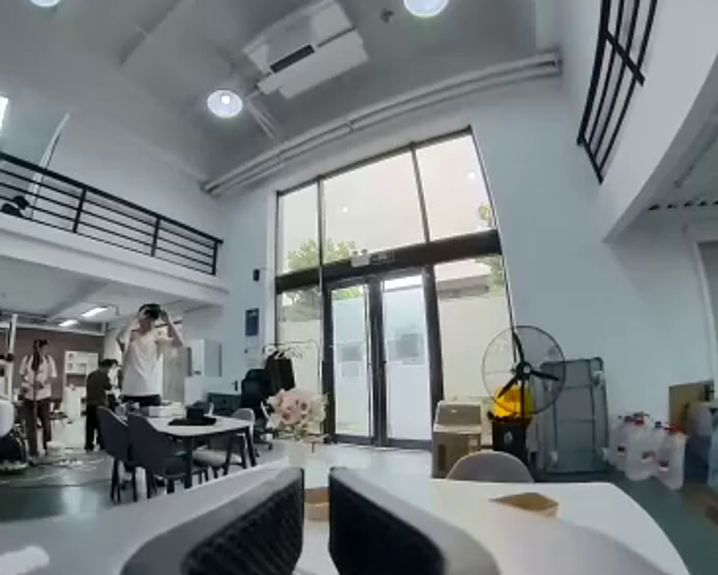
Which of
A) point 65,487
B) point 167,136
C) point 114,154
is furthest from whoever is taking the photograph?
point 167,136

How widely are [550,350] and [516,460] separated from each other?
7.451 feet

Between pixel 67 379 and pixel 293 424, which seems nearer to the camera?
pixel 293 424

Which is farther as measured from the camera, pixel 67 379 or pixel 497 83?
pixel 67 379

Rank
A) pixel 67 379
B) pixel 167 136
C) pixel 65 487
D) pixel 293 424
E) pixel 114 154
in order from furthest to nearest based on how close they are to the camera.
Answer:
pixel 67 379 → pixel 167 136 → pixel 114 154 → pixel 65 487 → pixel 293 424

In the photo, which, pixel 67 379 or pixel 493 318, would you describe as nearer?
pixel 493 318

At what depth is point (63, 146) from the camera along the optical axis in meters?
2.826

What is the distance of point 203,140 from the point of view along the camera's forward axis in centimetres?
510.1

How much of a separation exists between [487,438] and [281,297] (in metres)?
3.715

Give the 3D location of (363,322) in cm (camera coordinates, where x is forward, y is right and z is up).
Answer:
(424.7, 7.6, -50.6)

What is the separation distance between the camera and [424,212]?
424.9 centimetres

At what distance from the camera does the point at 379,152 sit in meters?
4.700

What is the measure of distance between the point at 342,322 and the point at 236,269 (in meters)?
2.253

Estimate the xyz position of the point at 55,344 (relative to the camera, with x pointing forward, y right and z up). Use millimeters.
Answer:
(5134, -7652, -1266)

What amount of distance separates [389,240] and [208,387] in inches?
149.45

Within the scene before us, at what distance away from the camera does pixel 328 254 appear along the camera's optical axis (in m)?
4.734

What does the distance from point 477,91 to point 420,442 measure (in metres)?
4.906

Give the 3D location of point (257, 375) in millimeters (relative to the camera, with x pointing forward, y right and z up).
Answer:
(3999, -1458, -1280)

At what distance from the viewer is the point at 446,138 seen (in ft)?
14.385

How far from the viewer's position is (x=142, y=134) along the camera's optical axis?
12.869 feet

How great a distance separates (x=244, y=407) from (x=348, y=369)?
5.279 ft

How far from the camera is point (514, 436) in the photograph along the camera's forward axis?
263.3 cm

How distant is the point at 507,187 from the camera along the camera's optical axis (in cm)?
361.4
